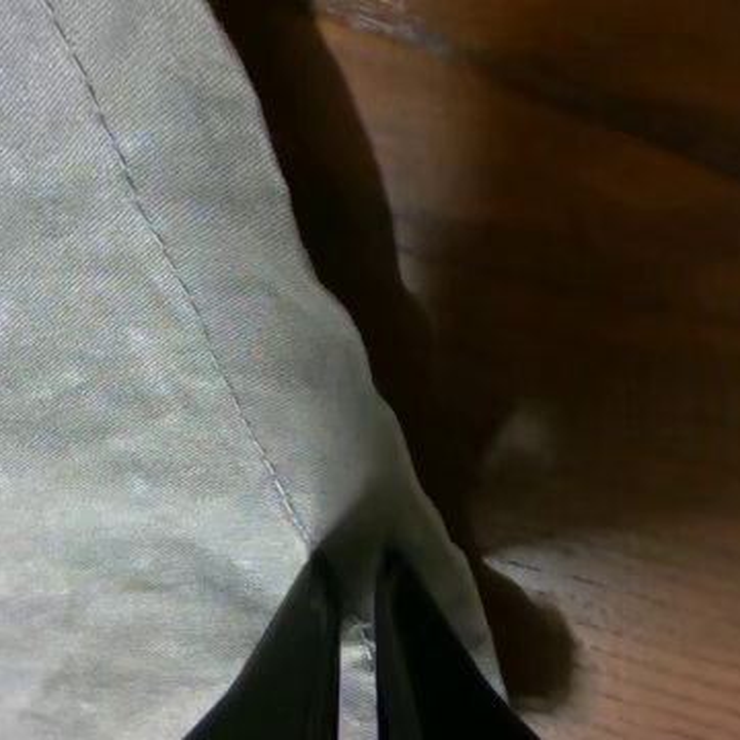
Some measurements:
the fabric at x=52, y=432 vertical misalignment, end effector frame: 22 mm up.
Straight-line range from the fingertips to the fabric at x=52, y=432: 50 mm.
